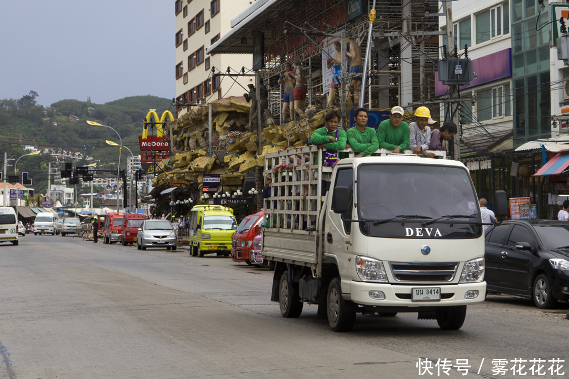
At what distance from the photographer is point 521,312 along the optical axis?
1265 centimetres

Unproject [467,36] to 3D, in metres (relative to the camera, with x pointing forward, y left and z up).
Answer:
(32.41, -8.15, 6.80)

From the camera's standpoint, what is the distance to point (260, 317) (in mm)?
11648

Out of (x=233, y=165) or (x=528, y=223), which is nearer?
(x=528, y=223)

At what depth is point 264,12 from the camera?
4812 centimetres

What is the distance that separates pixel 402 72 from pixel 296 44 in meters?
10.6

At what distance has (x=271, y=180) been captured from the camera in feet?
39.5

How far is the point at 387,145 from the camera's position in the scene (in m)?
10.3

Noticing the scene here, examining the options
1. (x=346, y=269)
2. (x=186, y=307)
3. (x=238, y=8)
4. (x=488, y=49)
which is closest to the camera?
(x=346, y=269)

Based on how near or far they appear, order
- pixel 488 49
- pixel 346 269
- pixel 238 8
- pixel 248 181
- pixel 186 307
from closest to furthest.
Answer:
1. pixel 346 269
2. pixel 186 307
3. pixel 488 49
4. pixel 248 181
5. pixel 238 8

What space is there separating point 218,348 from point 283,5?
40.2 meters

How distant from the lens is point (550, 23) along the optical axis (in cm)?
2397

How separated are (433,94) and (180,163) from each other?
35.6m

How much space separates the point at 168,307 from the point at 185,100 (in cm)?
6584

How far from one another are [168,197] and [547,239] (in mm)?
60702

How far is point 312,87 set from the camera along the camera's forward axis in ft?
146

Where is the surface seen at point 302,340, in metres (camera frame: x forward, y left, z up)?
(9.23, -0.23, -1.92)

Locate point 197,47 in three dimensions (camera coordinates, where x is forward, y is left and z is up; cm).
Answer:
(7262, 867, 1418)

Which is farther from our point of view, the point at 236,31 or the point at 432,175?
the point at 236,31

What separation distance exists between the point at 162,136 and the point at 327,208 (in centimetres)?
6730

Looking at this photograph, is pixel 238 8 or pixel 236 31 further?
pixel 238 8

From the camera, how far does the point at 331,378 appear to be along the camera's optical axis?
6.92 metres

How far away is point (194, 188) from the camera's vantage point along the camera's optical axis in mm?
61812
